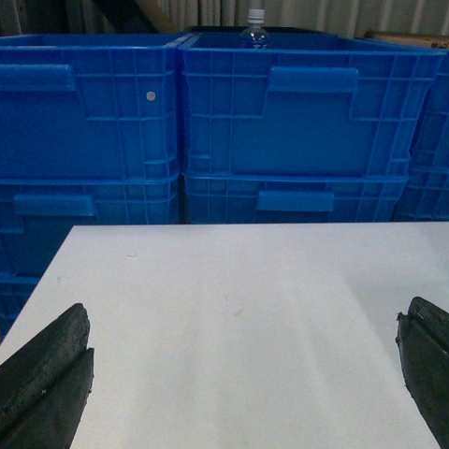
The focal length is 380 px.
The fingertips would draw even with the blue box at (315, 105) after a forward move of 16.0 inches.
In the photo, the blue box at (315, 105) is found to the right of the gripper.
